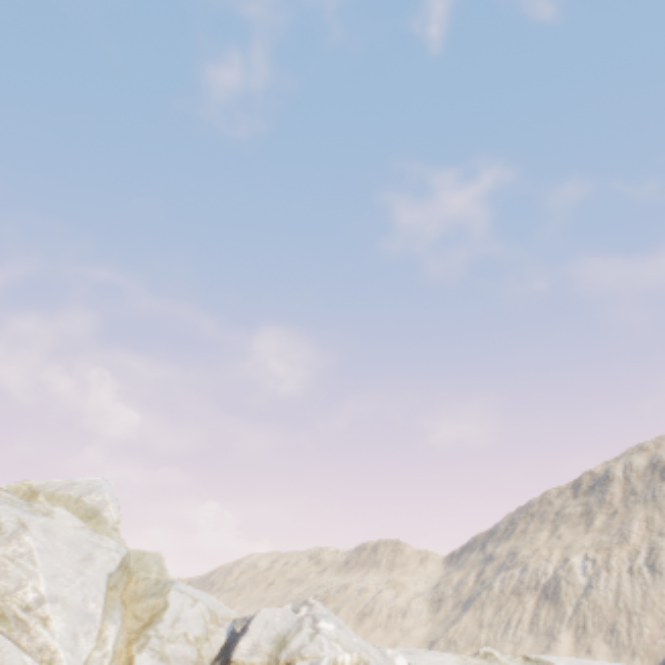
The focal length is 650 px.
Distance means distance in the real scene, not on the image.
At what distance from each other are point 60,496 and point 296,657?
1151cm

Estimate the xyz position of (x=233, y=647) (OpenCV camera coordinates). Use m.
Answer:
(-3.62, 11.85, 23.45)

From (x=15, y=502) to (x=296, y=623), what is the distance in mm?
11006

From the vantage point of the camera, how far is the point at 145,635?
74.7ft

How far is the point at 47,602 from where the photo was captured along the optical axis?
20.4 meters

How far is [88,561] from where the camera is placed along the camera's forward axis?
23.5 metres

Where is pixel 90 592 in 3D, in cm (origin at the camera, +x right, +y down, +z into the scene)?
(-800, 894, 2221)

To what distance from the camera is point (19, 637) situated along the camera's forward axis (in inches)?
763

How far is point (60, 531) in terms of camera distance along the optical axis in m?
23.7

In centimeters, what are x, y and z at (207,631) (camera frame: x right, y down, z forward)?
(-487, 1196, 2516)

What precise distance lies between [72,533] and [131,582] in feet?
10.8

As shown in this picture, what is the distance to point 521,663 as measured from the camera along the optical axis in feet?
115

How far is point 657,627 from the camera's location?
64064 mm

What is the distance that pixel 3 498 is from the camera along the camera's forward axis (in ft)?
80.1

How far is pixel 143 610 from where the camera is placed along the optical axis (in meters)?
24.7

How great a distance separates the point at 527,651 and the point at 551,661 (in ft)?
138
